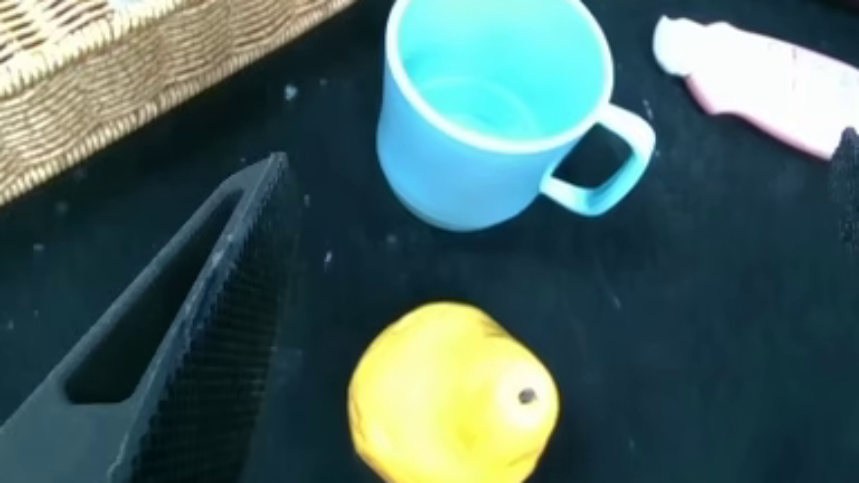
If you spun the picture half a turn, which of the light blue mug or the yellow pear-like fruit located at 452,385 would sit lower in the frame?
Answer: the light blue mug
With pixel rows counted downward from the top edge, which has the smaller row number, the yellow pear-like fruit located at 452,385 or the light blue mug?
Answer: the light blue mug
